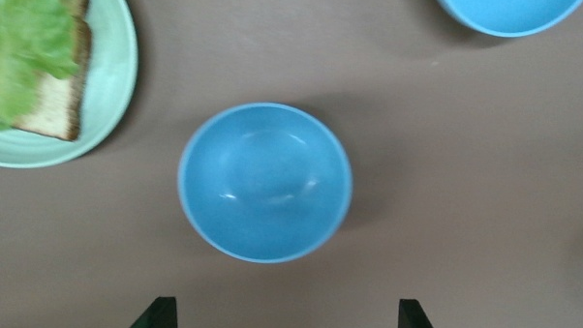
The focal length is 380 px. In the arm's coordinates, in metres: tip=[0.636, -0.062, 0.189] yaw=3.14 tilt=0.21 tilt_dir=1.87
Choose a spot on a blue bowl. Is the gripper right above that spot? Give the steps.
Blue bowl: at (265, 180)
Going straight down, the gripper lands at: (287, 177)
Gap right in the picture: about -0.019 m
Gap up in the picture: about -0.002 m
Picture right, in the arm's axes = (cos(yaw), sin(yaw)) = (cos(3.14), sin(3.14)) = (-1.000, 0.002)
Picture up, in the arm's axes = (-sin(yaw), cos(yaw)) = (-0.002, -1.000)
Move = gap right * picture right + gap up * picture up = -0.019 * (-1.000, 0.002) + (-0.002) * (-0.002, -1.000) = (0.019, 0.002) m
Goal = tip + move = (0.636, -0.062) + (0.019, 0.002) = (0.655, -0.060) m
Distance to move = sqrt(0.019^2 + 0.002^2) = 0.019 m
Lined up (within 0.02 m)? 0.019 < 0.02, so yes
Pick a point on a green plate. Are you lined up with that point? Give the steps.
Green plate: at (112, 70)
Going straight down, the gripper lands at: (287, 177)
Gap right in the picture: about -0.141 m
Gap up in the picture: about 0.098 m
Picture right, in the arm's axes = (cos(yaw), sin(yaw)) = (cos(3.14), sin(3.14)) = (-1.000, 0.002)
Picture up, in the arm's axes = (-sin(yaw), cos(yaw)) = (-0.002, -1.000)
Move = gap right * picture right + gap up * picture up = -0.141 * (-1.000, 0.002) + 0.098 * (-0.002, -1.000) = (0.141, -0.098) m
Goal = tip + move = (0.636, -0.062) + (0.141, -0.098) = (0.777, -0.160) m
Distance to move = sqrt(0.141^2 + (-0.098)^2) = 0.172 m
Lined up (within 0.02 m)? 0.172 >= 0.02, so no
